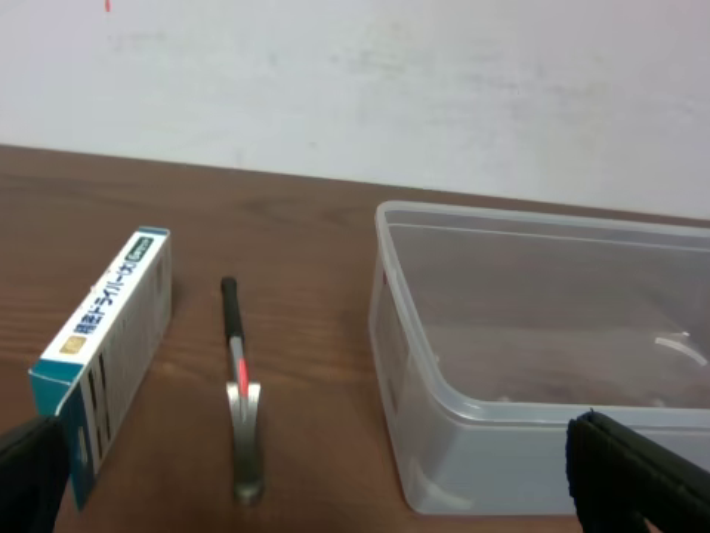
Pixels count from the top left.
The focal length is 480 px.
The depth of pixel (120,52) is 50.4 cm.
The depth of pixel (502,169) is 61.5 cm.
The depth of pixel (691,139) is 61.5 cm.
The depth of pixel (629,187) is 64.4 cm.
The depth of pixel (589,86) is 56.7 cm.
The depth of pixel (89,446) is 22.3 cm.
